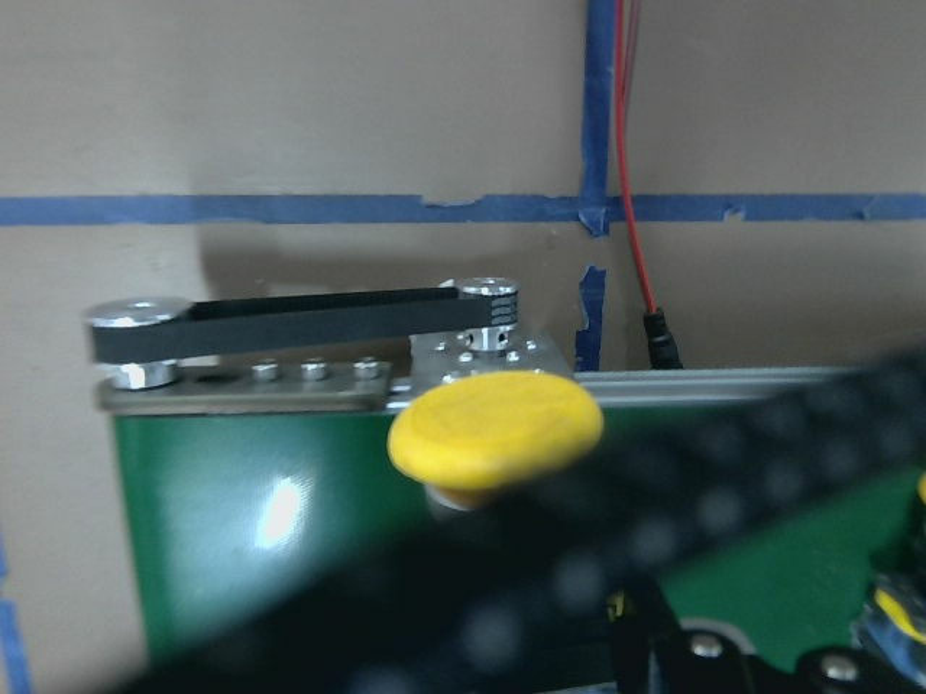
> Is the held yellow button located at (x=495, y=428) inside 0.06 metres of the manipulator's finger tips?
Yes
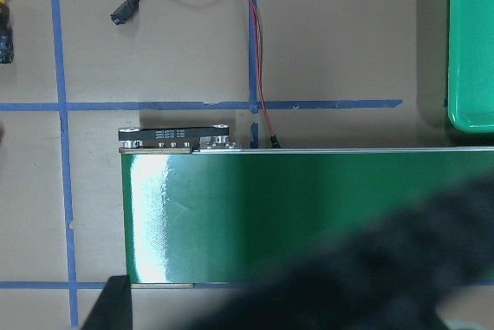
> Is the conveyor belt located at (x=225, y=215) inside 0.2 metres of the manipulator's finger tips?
No
